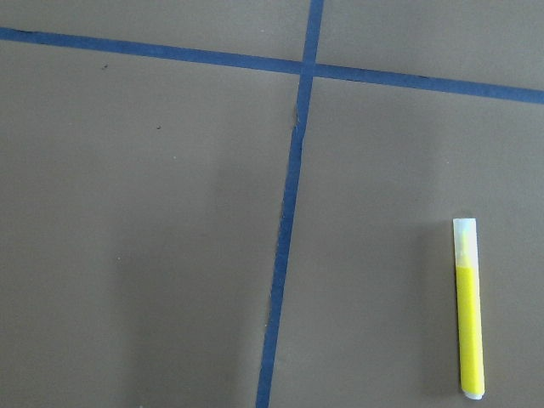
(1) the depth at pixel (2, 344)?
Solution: 0.312 m
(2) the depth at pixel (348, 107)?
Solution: 0.306 m
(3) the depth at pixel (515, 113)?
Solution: 0.301 m
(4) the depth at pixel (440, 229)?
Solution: 0.302 m
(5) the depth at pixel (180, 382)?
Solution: 0.307 m
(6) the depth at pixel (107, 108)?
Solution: 0.313 m
